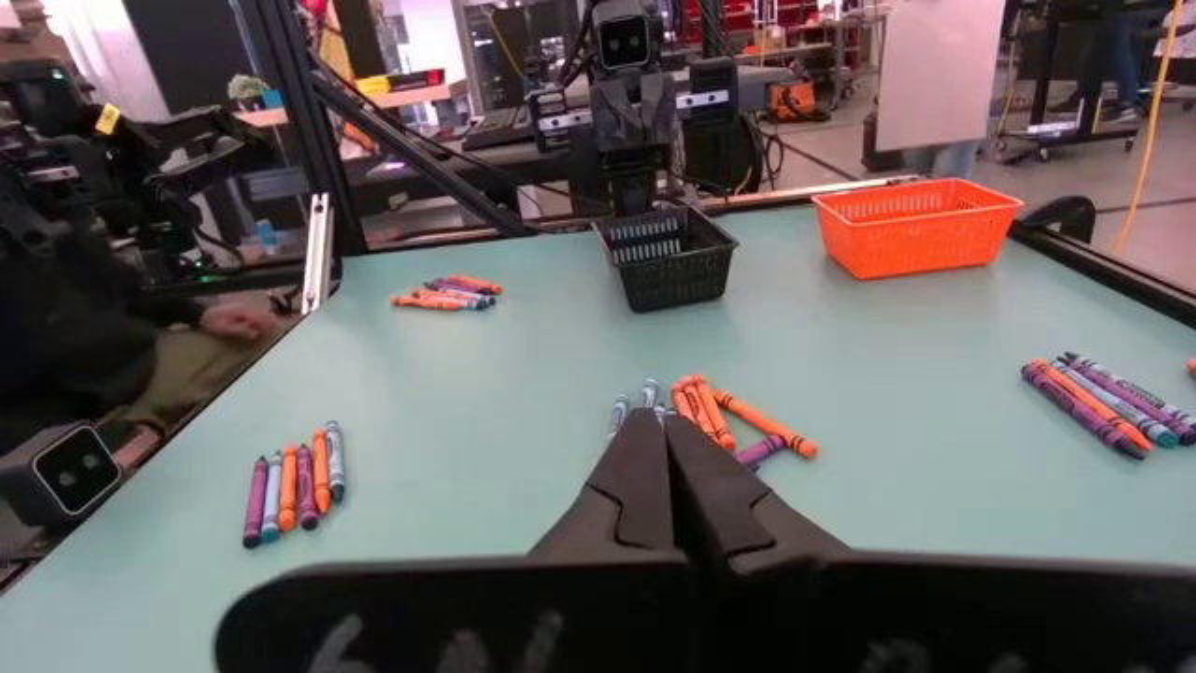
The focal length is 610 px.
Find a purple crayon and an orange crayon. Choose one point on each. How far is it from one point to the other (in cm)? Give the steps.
Purple crayon: at (1086, 417), depth ≈ 34.3 cm
Orange crayon: at (808, 449), depth ≈ 34.8 cm
Offset across the image ≈ 16.0 cm
Depth offset = 34.8 - 34.3 = 0.5 cm
Straight-line distance = sqrt(offset across the image^2 + depth offset^2) = sqrt(16.0^2 + 0.5^2) = 16.0 cm
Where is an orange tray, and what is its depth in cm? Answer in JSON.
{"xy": [927, 225], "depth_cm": 53.4}
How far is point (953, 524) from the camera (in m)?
0.29
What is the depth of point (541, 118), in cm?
55.0
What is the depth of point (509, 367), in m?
0.48
